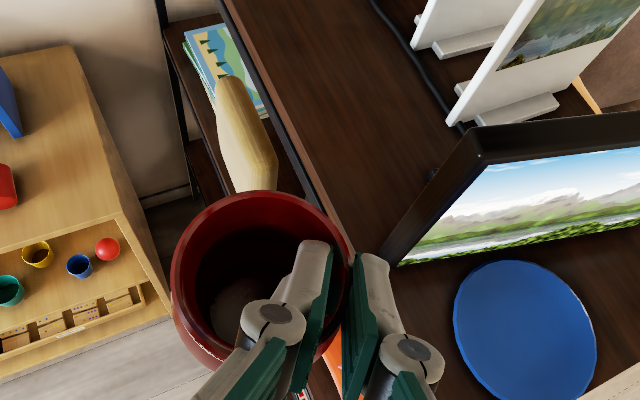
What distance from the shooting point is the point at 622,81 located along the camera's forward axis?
1357 mm

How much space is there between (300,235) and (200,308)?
0.06 meters

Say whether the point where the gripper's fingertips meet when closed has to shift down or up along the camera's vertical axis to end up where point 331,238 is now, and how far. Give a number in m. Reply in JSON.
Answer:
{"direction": "up", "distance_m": 0.019}

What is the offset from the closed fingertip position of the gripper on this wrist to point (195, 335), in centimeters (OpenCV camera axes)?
(-4.6, 1.0, -1.5)

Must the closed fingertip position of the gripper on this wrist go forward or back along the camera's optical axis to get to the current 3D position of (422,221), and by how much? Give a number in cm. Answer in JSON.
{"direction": "forward", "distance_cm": 8.4}

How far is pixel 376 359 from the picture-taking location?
0.417 ft

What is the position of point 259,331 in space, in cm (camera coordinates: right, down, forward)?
(-1.5, 3.2, 11.4)

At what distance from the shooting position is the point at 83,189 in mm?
782

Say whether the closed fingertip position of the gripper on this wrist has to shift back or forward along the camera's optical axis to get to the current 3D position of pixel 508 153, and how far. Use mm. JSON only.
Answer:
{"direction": "forward", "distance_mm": 27}

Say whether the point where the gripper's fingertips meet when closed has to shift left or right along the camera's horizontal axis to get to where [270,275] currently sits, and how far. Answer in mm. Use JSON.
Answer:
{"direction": "left", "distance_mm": 30}

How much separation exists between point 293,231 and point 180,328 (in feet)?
0.19

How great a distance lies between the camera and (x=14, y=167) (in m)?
0.78

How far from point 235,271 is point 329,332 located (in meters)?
0.08

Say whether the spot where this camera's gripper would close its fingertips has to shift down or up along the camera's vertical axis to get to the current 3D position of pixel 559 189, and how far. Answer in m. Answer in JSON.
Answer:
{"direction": "up", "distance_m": 0.039}

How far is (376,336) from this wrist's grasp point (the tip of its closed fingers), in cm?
4.4

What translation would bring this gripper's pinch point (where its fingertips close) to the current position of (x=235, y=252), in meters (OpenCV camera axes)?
(-0.045, -0.009, 0.054)

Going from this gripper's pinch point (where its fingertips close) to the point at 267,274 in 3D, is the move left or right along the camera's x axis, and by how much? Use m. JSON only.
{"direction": "left", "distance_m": 0.031}

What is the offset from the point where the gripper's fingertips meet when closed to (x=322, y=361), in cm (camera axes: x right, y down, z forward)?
(-0.2, 20.5, 53.4)

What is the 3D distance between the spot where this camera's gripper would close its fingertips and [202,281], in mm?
74

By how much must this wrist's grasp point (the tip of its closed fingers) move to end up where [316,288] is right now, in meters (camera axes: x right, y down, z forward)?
(-0.007, -0.008, -0.027)
